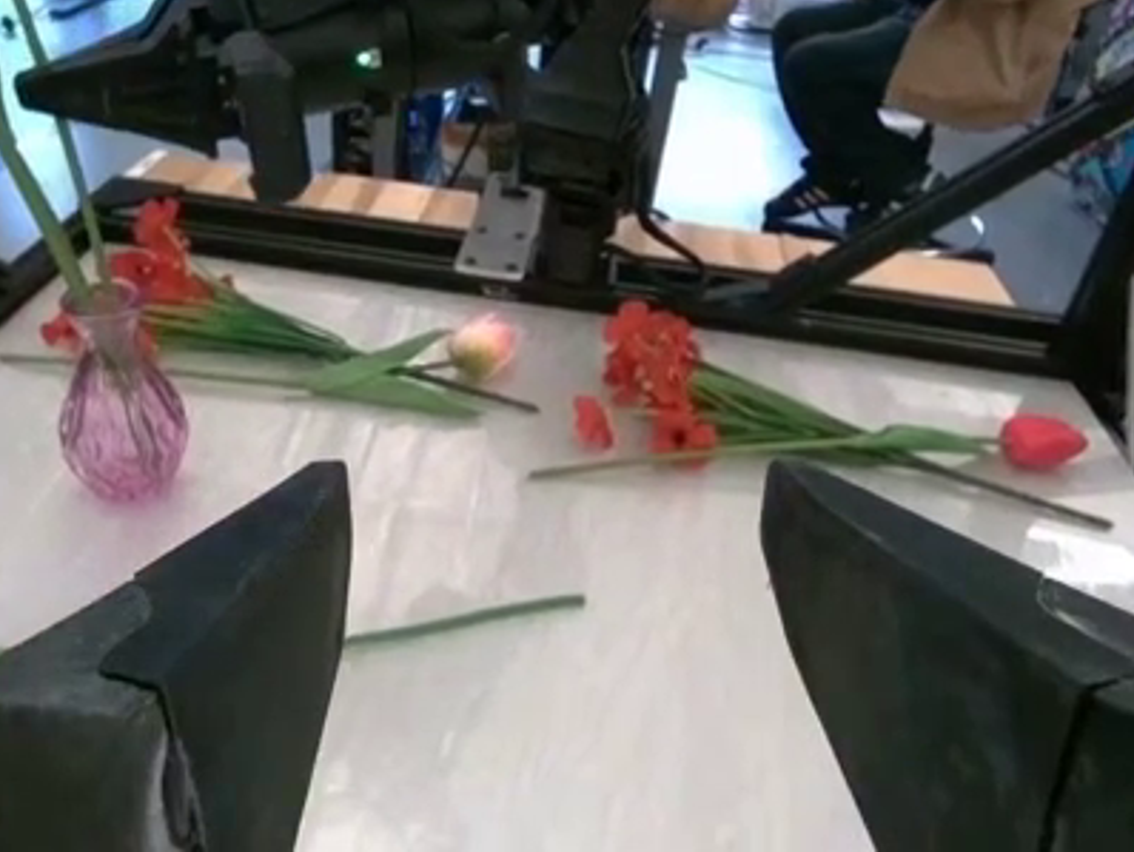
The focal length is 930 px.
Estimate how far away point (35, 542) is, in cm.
44.0
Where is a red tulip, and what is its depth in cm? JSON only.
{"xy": [1044, 443], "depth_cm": 54.6}
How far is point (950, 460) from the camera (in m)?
0.552
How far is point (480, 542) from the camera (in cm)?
46.6
